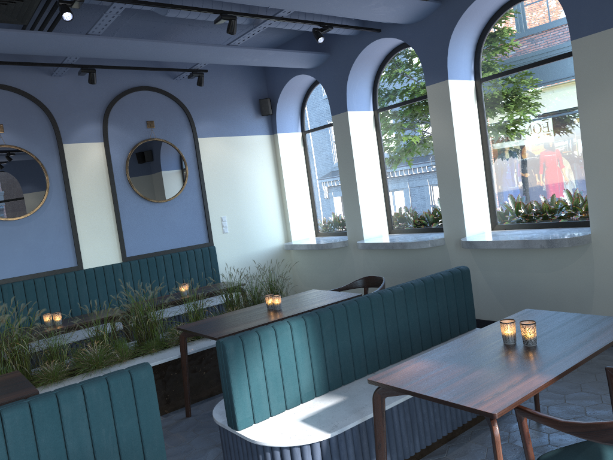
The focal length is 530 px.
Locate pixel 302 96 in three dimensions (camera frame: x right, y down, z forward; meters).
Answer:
(-0.07, -2.06, 8.23)

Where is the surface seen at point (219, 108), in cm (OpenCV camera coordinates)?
(-126, -176, 768)

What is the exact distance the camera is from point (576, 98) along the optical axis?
5.09m

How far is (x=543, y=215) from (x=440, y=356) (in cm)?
340

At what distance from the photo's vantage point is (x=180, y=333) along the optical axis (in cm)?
479

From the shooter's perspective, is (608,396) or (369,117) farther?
(369,117)

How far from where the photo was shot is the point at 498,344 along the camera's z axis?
2.79 meters

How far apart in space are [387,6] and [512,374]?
403 centimetres

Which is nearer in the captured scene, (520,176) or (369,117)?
(520,176)

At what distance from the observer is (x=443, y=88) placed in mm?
5661

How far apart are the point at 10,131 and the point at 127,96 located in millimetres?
1475

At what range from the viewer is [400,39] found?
603cm

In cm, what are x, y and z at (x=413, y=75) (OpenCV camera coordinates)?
(132, -192, 657)

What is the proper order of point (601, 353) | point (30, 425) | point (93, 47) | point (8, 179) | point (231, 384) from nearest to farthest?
point (30, 425)
point (231, 384)
point (601, 353)
point (93, 47)
point (8, 179)

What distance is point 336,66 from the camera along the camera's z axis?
6.91 m

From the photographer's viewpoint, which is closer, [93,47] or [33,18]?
[93,47]

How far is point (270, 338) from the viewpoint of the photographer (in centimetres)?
302

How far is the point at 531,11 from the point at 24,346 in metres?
5.56

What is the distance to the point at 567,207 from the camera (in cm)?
531

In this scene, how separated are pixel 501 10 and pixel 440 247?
2583mm

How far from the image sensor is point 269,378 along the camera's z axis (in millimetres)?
3003

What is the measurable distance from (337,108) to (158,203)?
8.80ft

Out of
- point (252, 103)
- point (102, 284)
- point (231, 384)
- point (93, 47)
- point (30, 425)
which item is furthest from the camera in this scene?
point (252, 103)
